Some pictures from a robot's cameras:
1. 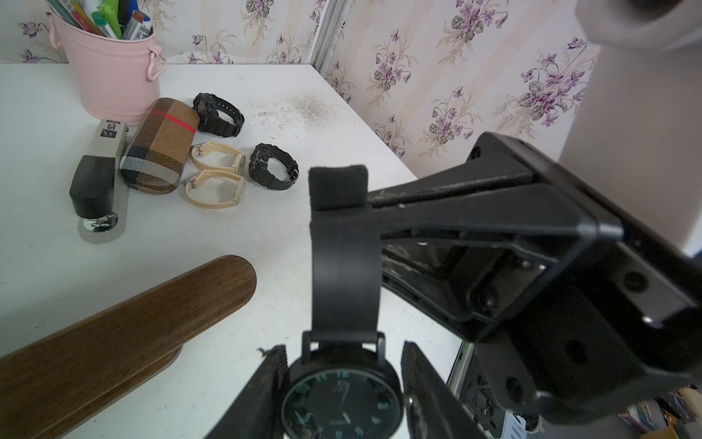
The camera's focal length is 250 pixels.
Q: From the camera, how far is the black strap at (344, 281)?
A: 0.072 metres.
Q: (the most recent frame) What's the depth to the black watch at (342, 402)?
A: 0.076 metres.
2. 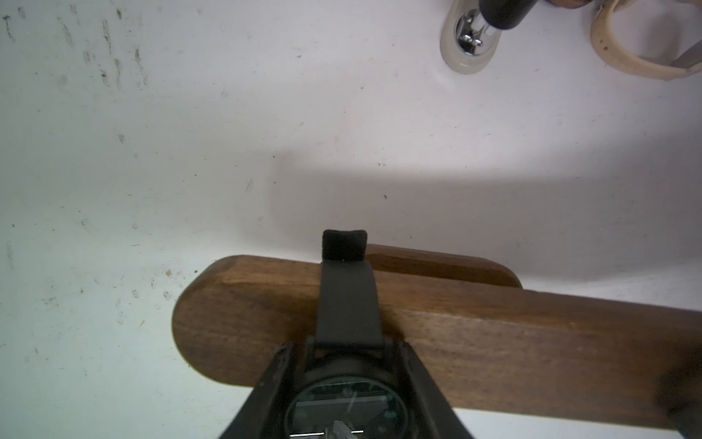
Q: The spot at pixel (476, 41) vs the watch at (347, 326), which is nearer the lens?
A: The watch at (347, 326).
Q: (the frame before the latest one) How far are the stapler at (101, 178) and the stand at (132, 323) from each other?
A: 0.159 metres.
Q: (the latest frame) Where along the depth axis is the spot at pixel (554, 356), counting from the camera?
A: 0.094 metres.
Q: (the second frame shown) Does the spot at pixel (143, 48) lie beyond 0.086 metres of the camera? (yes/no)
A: Yes.
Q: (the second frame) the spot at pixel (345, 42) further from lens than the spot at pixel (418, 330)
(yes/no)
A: Yes.
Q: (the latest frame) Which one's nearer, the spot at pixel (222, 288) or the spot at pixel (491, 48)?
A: The spot at pixel (222, 288).
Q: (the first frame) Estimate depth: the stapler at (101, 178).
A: 0.249 metres.
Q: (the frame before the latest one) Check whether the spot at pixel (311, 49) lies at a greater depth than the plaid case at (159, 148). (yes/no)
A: Yes.
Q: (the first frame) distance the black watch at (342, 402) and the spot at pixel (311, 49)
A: 0.848 metres.
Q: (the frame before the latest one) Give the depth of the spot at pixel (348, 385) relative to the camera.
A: 0.074 metres.
